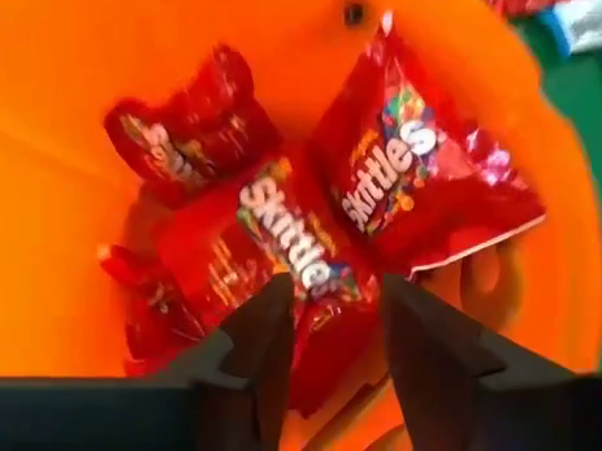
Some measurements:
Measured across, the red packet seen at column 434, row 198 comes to 6.8 centimetres.
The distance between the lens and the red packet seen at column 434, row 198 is 12.9 centimetres.
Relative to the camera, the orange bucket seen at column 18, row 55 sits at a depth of 12.0 centimetres.
